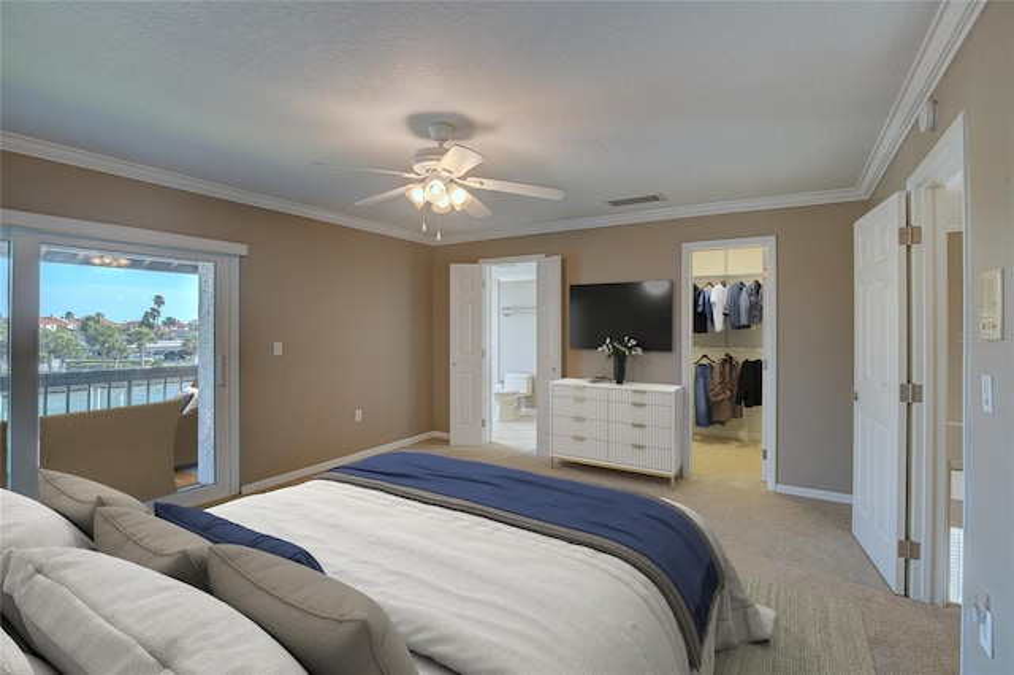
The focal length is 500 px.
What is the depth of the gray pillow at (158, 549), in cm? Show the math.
Endpoints: (93, 519), (208, 562)
Actual size: about 29.1 cm
Size in pixels = sqrt((208 - 93)^2 + (562 - 519)^2) = 123 px
Distance from the camera = focal length * actual size / size in pixels = 500 * 29.1 / 123 = 118.3 cm
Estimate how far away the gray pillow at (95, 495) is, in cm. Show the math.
Endpoints: (38, 474), (152, 515)
Actual size: about 35.5 cm
Size in pixels = sqrt((152 - 38)^2 + (515 - 474)^2) = 121 px
Distance from the camera = focal length * actual size / size in pixels = 500 * 35.5 / 121 = 146.7 cm
